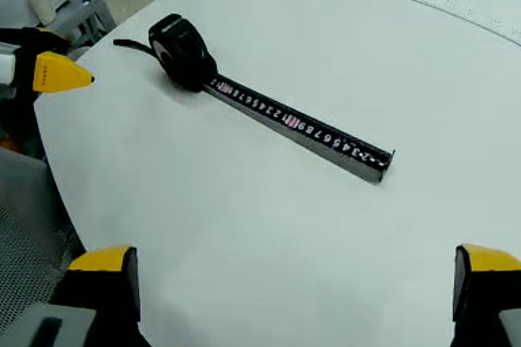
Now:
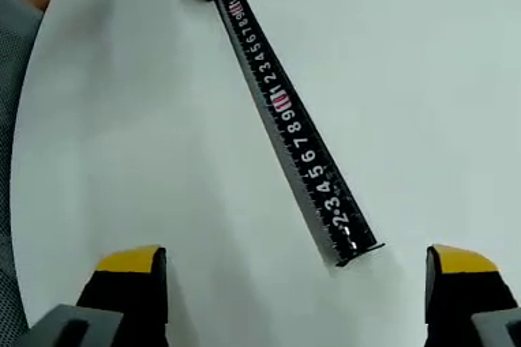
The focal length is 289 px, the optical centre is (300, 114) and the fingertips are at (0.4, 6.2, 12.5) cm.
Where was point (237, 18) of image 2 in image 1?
[230, 92]
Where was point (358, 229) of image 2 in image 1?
[377, 154]
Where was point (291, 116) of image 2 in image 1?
[304, 125]
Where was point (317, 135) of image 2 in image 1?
[325, 125]
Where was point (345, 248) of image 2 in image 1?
[379, 167]
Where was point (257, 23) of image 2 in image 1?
[246, 88]
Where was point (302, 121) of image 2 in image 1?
[313, 124]
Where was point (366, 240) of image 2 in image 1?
[385, 157]
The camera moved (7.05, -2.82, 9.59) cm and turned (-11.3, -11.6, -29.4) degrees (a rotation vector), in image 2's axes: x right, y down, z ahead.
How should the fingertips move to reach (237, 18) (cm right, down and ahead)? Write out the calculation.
Same point in image 1: (230, 92)
Lens distortion: small
Without the rotation = (230, 92) rotated by (11.3, 11.6, 29.4) degrees = (320, 19)
Parallax in x = 320 - 237 = 83 px
Pixels from centre = 320 - 300 = 20 px
Depth = (focal length * move right - pixels from centre * move ahead) / parallax = (289 * 7.05 - 20 * 9.59) / 83 = (2037.45 - 191.8) / 83 = 1845.65 / 83 = 22.2 cm
Right of the camera ~ -5.1 cm
Down from the camera ~ -7.9 cm
From the fingertips = (right, down, depth) - fingertips = (-5.1, -7.9, 22.2) - (0.4, 6.2, 12.5) = (-5.5, -14.1, 9.7) cm
If I closed now, would that point be between the fingertips? no
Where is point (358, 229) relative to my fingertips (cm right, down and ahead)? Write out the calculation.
Same point in image 1: (377, 154)
Lens distortion: small
Without the rotation = (377, 154) rotated by (11.3, 11.6, 29.4) degrees = (422, 149)
Parallax in y = 149 - 229 = -80 px
Pixels from centre = 149 - 114 = 35 px
Depth = (focal length * move down - pixels from centre * move ahead) / parallax = (289 * (-2.82) - 35 * 9.59) / (-80) = (-814.98 - 335.65) / (-80) = -1150.63 / (-80) = 14.4 cm
Right of the camera ~ 3.1 cm
Down from the camera ~ 6.1 cm
From the fingertips = (right, down, depth) - fingertips = (3.1, 6.1, 14.4) - (0.4, 6.2, 12.5) = (2.7, -0.1, 1.9) cm
If I closed now, would that point be between the fingertips? no
